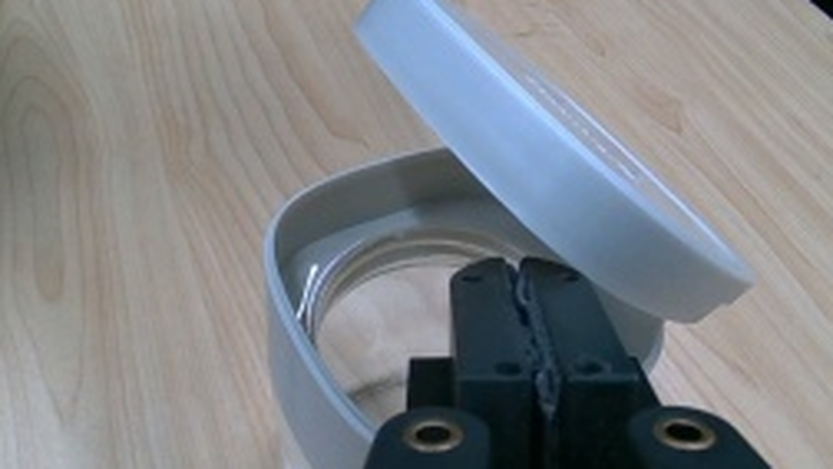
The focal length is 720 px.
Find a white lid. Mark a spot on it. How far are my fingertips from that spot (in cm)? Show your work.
Where the fingertips would meet: pixel (508, 309), depth ≈ 11.2 cm
White lid: pixel (586, 196), depth ≈ 9.7 cm
Ahead = object depth − fingertip depth = 9.7 − 11.2 = -1.5 cm
Right of the fingertips ≈ 0.9 cm
Down from the fingertips ≈ -1.6 cm
Distance = √(ahead² + right² + down²) = √((-1.5)² + 0.9² + (-1.6)²) = 2.4 cm
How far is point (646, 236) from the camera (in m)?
0.10
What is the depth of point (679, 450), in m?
0.07
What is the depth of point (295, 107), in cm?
32.8
